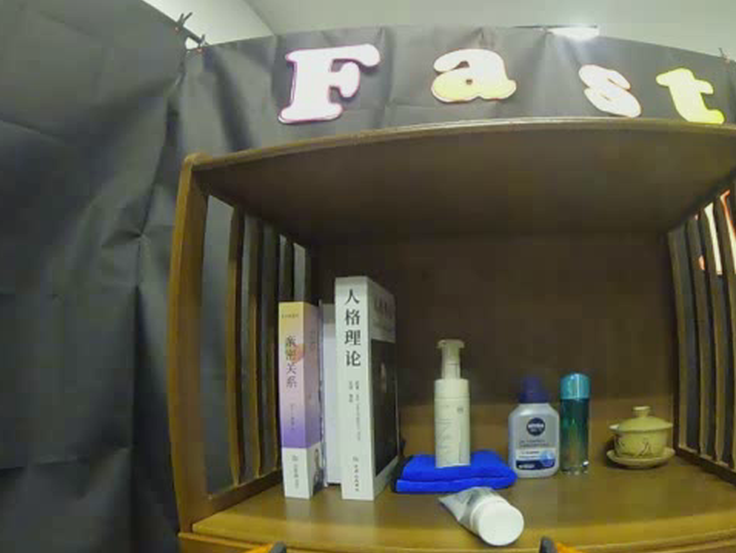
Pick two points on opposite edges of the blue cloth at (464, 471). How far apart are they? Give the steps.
Physical size ≈ 12.5 cm
Endpoints: (398, 476), (510, 468)
Size in pixels = sqrt((510 - 398)^2 + (476 - 468)^2) = 112 px
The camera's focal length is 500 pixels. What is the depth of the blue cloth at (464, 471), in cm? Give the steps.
Depth = focal length * physical size / size in pixels = 500 * 12.5 / 112 = 55.8 cm
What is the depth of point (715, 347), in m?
0.52
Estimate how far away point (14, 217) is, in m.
0.67
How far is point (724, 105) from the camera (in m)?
1.18
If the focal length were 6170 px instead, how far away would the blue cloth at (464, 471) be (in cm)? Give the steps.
Depth = focal length * physical size / size in pixels = 6170 * 12.5 / 112 = 688.6 cm
